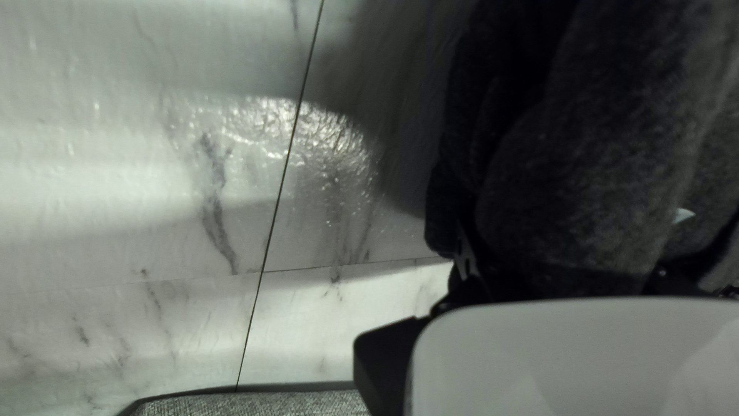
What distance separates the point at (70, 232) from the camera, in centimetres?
Around 14.0 cm

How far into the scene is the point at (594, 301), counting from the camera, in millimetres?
Around 80 mm

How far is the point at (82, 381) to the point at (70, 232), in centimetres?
Around 8.9 cm

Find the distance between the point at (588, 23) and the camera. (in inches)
Around 3.3 in

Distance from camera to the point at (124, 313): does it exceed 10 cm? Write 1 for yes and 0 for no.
1

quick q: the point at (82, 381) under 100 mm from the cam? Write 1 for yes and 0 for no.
0

